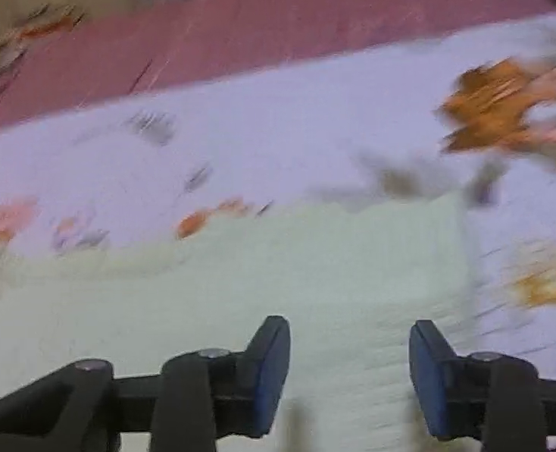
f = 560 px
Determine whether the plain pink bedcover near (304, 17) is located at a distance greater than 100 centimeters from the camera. Yes.
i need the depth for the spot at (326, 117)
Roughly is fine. 37 centimeters.
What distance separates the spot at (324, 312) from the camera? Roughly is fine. 23 centimeters.
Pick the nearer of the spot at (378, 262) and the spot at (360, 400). The spot at (360, 400).
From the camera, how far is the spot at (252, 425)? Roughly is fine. 10 centimeters.
